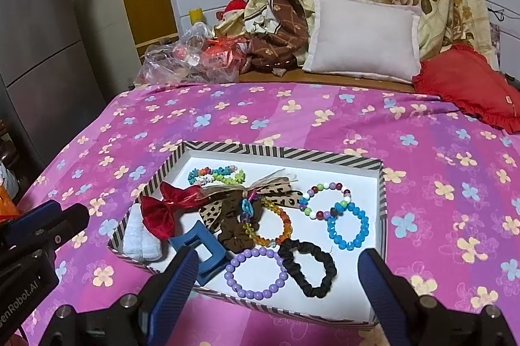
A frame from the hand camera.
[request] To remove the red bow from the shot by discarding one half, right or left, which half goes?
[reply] left
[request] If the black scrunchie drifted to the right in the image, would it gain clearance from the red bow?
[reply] yes
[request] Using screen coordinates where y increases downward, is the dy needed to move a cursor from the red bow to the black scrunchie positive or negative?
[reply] positive
